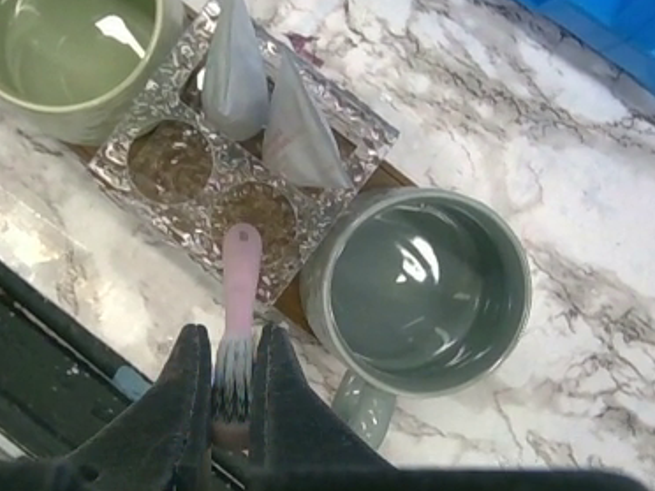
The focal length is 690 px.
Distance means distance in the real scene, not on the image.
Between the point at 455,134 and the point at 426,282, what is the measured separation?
0.092 meters

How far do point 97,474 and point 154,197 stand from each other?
23.2 centimetres

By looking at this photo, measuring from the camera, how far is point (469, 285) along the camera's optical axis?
14.65 inches

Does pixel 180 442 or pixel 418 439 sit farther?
pixel 418 439

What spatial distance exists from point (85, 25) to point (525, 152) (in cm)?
26.1

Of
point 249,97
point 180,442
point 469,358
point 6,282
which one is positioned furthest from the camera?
point 6,282

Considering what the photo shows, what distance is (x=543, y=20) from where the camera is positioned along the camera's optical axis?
0.417 m

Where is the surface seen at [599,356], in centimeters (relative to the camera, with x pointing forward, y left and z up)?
(42.8, -16.3, -6.7)

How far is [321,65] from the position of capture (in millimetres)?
405

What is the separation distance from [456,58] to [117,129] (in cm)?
21.4

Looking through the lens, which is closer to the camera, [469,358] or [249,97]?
[249,97]

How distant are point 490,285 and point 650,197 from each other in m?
0.147

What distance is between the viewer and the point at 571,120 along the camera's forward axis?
0.421 meters

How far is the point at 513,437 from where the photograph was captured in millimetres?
424

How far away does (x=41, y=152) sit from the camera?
0.391m

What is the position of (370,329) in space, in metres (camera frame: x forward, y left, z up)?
(0.387, -0.024, -0.047)

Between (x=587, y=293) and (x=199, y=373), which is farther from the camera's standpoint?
(x=587, y=293)

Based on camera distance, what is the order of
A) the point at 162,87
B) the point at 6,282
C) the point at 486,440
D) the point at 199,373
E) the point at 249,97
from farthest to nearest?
the point at 486,440
the point at 6,282
the point at 162,87
the point at 249,97
the point at 199,373

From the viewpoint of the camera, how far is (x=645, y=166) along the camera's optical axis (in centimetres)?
42.6

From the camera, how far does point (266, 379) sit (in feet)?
0.358

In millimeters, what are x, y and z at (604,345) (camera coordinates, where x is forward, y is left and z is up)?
(428, -166, -61)

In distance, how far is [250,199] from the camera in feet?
0.980

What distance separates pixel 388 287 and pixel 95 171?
0.568 ft
